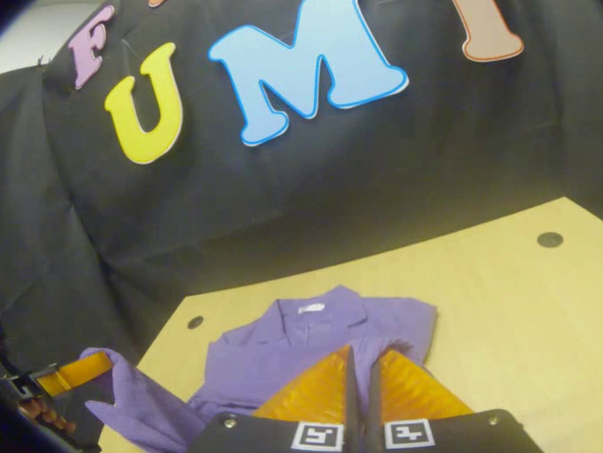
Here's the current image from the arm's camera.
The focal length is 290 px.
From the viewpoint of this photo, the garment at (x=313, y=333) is 44.8 cm away.
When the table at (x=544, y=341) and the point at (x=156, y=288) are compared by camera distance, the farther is the point at (x=156, y=288).
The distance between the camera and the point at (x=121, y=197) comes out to 68.8 cm.
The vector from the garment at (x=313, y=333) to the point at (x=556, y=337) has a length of 37.3 cm.
